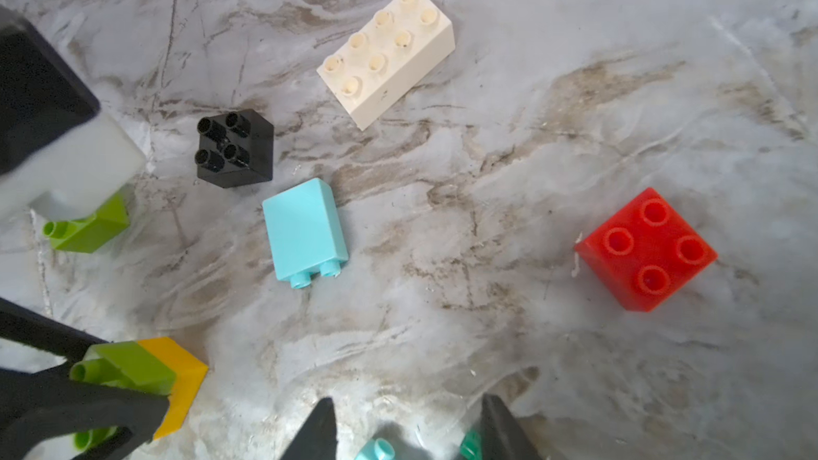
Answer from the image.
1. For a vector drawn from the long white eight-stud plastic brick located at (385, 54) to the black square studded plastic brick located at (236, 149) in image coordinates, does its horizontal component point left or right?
left
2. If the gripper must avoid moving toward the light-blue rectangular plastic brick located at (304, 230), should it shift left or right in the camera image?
right
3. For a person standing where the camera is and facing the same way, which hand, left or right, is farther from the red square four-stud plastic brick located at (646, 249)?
left
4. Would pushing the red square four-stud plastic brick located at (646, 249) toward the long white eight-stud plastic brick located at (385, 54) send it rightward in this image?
no
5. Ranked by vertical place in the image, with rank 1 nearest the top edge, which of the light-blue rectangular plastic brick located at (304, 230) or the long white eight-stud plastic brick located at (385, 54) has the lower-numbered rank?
the long white eight-stud plastic brick
